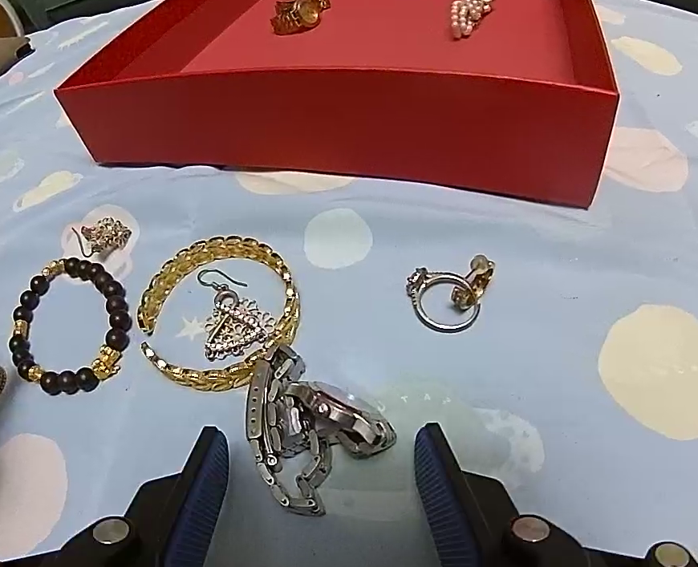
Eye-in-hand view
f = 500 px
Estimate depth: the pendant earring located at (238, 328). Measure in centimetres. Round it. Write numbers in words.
Sixteen centimetres.
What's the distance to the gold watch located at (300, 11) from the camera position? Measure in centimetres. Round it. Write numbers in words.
Twenty-nine centimetres.
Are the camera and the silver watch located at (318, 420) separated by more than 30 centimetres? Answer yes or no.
No.
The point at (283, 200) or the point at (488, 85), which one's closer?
The point at (488, 85).
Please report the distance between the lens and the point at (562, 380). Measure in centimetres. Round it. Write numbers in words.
Thirteen centimetres.
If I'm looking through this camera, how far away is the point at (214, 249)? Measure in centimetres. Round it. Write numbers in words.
Eighteen centimetres.
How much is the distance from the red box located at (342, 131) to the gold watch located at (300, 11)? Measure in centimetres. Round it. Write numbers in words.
Seventeen centimetres.
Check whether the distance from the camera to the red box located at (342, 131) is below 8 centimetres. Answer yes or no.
No.
